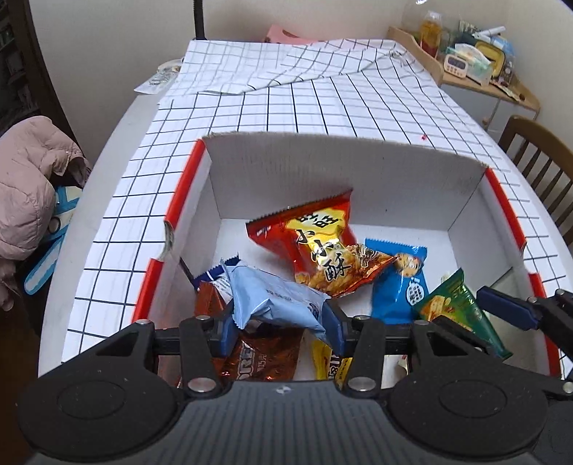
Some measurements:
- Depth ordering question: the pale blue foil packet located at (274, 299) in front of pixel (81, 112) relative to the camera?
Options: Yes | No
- Yes
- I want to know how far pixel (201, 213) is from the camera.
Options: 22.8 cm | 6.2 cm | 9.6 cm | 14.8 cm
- 22.8 cm
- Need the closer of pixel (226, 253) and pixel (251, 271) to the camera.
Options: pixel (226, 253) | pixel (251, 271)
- pixel (251, 271)
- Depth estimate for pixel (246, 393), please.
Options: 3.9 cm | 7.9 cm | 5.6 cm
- 5.6 cm
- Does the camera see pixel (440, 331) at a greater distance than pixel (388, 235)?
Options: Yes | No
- No
